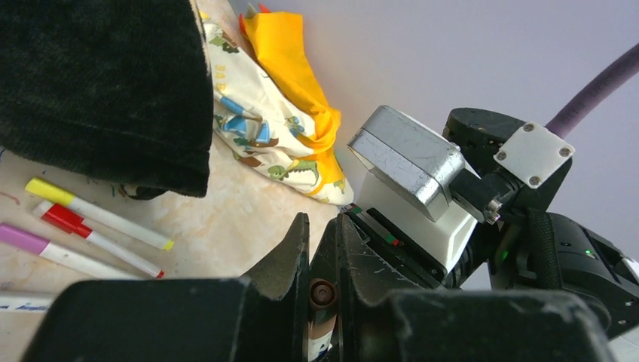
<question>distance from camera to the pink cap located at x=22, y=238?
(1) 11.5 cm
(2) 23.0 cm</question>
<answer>(2) 23.0 cm</answer>
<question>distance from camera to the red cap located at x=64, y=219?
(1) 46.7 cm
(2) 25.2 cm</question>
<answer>(2) 25.2 cm</answer>
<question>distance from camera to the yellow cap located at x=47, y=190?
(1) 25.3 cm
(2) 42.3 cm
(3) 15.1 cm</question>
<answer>(1) 25.3 cm</answer>
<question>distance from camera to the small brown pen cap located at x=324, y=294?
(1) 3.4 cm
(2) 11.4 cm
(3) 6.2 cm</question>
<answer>(2) 11.4 cm</answer>
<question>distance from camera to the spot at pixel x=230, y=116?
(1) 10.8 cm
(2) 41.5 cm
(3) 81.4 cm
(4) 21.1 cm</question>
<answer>(2) 41.5 cm</answer>
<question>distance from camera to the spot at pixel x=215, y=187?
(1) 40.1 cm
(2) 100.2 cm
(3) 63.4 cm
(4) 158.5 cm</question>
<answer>(1) 40.1 cm</answer>
